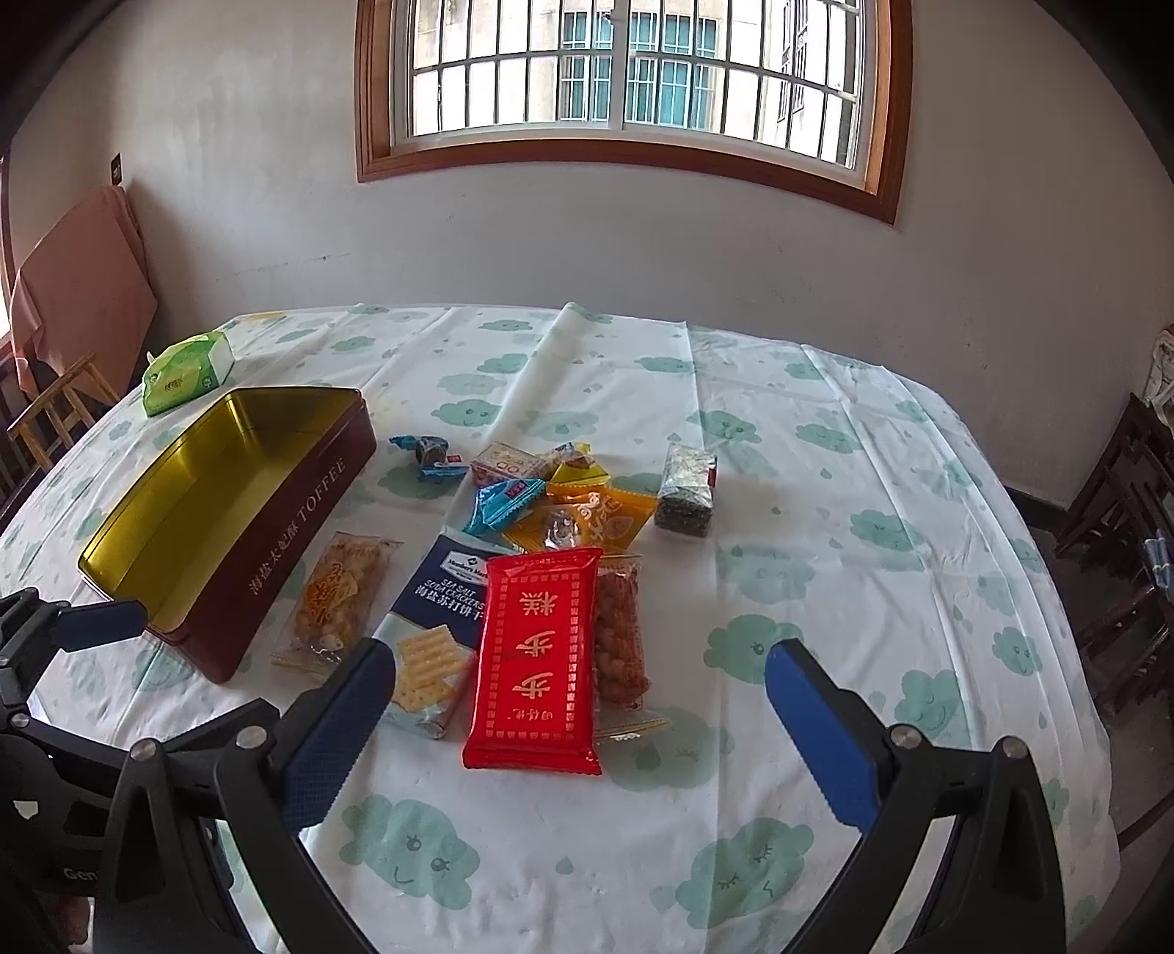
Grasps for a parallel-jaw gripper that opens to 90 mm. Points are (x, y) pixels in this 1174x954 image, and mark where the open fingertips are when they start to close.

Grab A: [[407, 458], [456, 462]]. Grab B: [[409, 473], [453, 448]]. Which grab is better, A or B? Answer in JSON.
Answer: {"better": "B", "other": "too_narrow"}

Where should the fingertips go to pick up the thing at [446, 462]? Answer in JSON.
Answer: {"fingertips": [[403, 474], [457, 445]]}

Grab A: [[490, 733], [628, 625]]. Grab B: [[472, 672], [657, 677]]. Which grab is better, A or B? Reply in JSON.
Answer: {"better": "B", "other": "slips"}

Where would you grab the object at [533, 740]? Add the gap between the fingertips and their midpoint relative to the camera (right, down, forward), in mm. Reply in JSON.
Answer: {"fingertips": [[473, 650], [654, 663]], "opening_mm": 90, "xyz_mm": [-7, 74, 213]}

